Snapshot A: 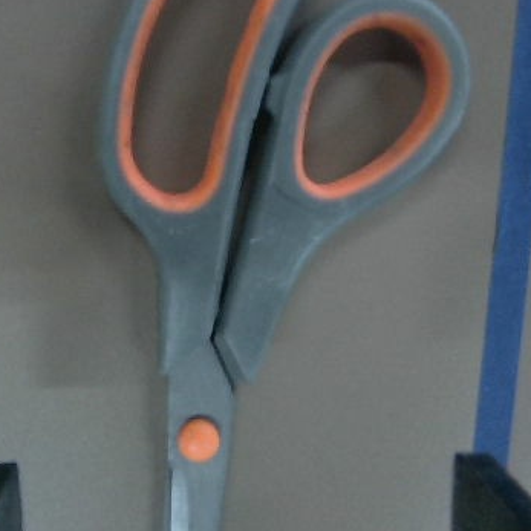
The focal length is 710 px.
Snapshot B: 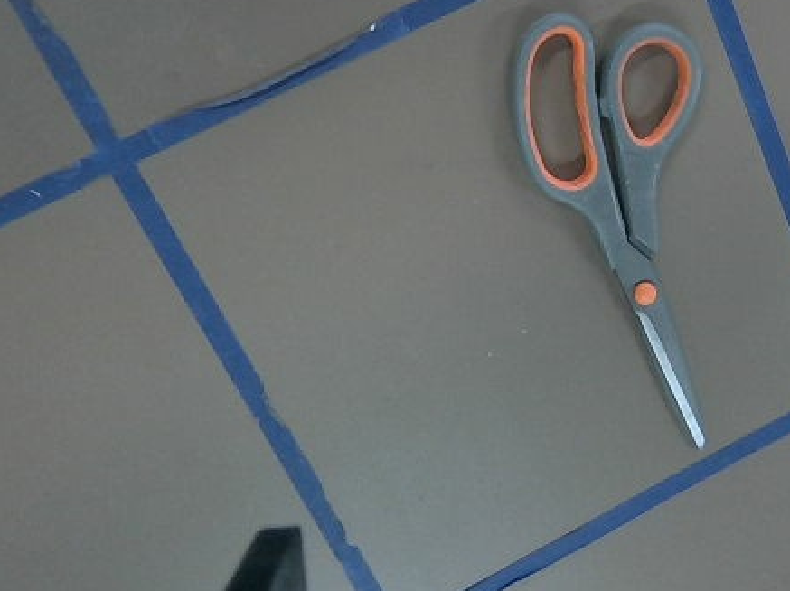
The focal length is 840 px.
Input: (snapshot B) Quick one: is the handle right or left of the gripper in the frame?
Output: right
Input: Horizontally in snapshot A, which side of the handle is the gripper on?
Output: right
